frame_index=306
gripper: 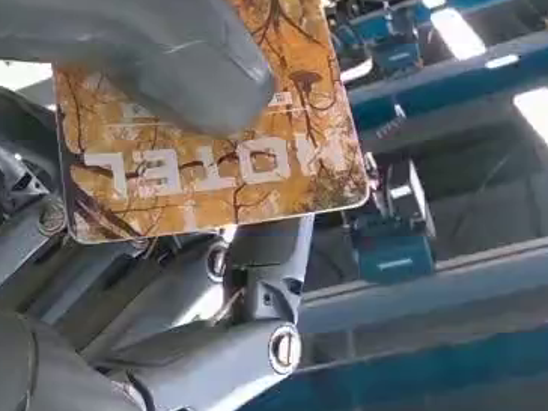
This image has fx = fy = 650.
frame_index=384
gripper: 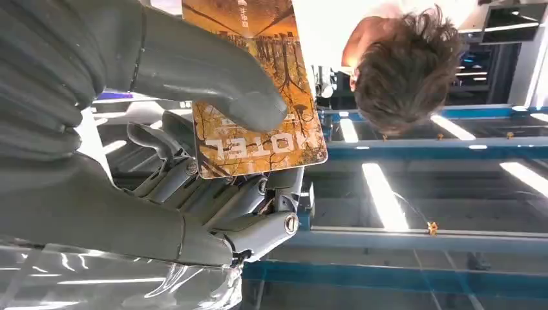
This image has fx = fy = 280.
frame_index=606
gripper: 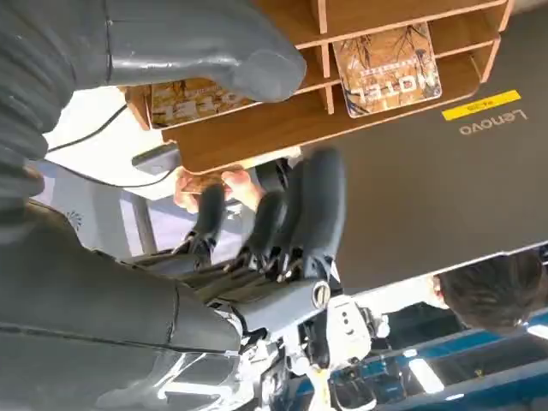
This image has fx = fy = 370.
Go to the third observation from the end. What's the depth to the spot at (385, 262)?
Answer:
2.21 m
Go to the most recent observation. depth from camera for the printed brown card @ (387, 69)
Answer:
0.21 m
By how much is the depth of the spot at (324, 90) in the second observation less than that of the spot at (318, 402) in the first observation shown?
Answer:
0.30 m
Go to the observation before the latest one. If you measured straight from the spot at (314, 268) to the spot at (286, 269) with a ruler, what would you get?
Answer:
0.22 m
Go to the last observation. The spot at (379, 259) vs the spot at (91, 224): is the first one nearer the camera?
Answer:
yes
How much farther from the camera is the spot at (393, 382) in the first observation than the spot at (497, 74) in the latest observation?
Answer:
1.83 m
